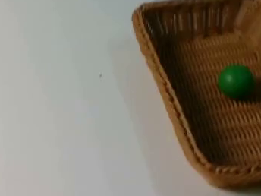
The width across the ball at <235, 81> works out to 4.3 centimetres.
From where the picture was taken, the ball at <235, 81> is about 55.9 centimetres away.
